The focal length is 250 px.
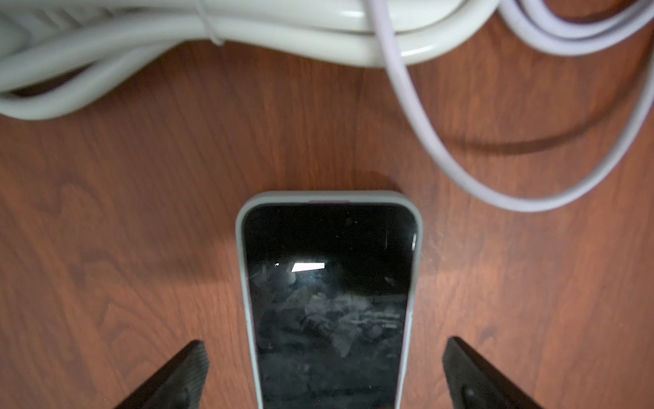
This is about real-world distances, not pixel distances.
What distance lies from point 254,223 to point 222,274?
0.119 ft

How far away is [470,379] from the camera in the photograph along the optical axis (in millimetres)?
79

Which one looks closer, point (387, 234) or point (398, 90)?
point (398, 90)

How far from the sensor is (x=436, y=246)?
114 mm

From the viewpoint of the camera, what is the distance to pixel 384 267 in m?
0.106

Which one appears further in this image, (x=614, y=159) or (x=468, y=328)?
(x=468, y=328)

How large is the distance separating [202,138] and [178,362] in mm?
73

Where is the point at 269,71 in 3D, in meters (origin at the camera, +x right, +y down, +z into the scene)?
(-0.021, -0.046, 0.092)

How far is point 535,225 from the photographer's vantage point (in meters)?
0.112

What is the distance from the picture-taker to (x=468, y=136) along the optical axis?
100 mm

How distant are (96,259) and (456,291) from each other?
0.169m

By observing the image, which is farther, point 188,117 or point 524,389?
point 524,389

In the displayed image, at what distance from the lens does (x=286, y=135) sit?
0.323 ft

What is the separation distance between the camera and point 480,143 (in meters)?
0.101

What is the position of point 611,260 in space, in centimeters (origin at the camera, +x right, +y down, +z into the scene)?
(13.6, 2.5, 11.9)

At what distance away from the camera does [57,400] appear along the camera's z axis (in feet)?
0.460

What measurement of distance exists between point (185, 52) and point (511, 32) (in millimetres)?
116
